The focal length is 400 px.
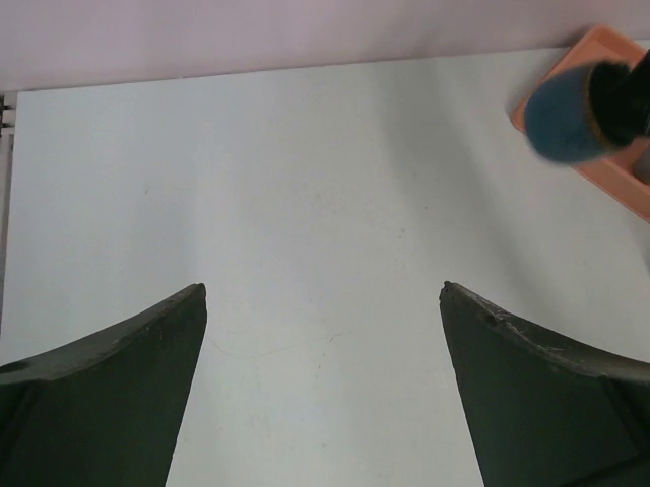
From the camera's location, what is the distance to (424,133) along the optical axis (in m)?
0.568

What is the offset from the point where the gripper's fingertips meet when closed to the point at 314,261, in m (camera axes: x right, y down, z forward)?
(-0.016, 0.000, 0.345)

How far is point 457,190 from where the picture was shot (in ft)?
1.784

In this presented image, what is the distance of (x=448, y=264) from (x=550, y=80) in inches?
9.31

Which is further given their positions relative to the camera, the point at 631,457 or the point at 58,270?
the point at 58,270

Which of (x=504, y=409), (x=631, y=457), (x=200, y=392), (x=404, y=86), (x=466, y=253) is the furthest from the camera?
(x=404, y=86)

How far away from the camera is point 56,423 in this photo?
6.7cm

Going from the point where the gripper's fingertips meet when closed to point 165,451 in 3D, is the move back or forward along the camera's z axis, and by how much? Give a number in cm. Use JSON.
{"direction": "back", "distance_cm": 3.9}

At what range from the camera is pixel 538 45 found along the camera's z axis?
0.638m

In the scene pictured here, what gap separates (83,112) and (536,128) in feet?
1.808

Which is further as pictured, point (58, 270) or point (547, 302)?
point (547, 302)

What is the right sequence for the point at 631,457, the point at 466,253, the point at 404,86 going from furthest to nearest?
the point at 404,86 → the point at 466,253 → the point at 631,457

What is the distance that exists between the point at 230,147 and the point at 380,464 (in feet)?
1.405

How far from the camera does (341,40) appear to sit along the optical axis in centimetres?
55.6

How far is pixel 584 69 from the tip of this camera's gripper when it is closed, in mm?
333

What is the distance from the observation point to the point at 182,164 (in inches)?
20.43

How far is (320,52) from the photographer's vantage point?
570 mm

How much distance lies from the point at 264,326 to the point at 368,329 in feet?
0.402

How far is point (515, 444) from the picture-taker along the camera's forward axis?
3.61 inches

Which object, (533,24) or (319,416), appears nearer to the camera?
(319,416)

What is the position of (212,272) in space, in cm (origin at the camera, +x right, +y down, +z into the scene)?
(-14.0, 3.1, 47.9)

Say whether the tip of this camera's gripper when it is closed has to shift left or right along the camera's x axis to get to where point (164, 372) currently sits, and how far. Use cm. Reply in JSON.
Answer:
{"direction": "left", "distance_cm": 4.4}

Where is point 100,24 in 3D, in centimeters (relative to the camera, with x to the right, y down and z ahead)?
(-27.0, -26.2, 46.4)

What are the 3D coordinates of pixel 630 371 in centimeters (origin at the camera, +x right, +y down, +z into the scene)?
(5.2, 2.2, 6.8)

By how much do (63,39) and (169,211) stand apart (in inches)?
9.40

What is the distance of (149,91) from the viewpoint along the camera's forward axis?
0.547 meters

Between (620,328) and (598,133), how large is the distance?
0.311m
